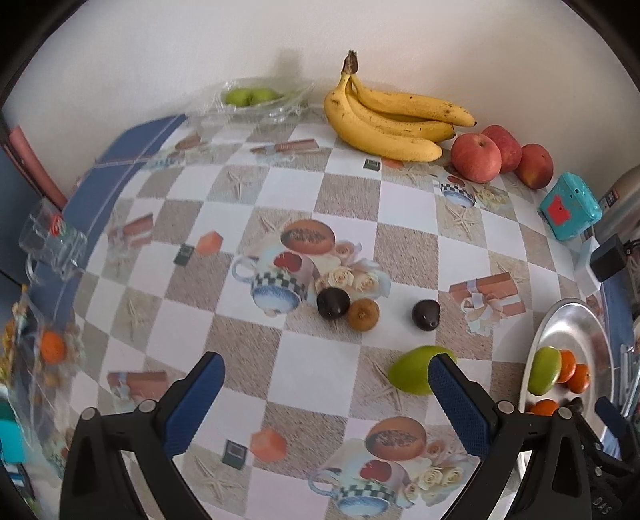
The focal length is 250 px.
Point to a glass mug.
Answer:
[52,244]

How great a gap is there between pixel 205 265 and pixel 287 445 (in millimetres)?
183

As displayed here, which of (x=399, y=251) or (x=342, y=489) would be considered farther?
(x=399, y=251)

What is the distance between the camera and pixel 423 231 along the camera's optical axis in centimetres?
23.7

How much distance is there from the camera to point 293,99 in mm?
264

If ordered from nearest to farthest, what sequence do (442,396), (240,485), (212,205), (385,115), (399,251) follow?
(442,396), (240,485), (399,251), (212,205), (385,115)

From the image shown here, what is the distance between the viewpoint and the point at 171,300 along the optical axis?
0.212m

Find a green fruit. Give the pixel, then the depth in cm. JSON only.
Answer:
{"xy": [412, 370], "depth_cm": 16.2}

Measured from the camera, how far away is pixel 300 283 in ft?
0.720

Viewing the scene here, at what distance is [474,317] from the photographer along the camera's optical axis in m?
0.203

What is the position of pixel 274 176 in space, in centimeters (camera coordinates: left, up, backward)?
(5.9, 12.4, -26.8)

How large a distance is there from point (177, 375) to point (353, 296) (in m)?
0.177

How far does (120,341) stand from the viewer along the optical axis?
192 millimetres

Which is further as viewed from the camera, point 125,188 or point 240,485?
point 125,188

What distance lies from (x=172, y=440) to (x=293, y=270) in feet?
0.594

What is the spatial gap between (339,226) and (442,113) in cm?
23.5

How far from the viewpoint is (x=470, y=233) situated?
239 mm

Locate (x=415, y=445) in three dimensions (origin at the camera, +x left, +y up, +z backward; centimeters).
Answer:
(-7.6, -13.6, -16.1)

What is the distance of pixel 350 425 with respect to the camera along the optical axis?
0.171 m
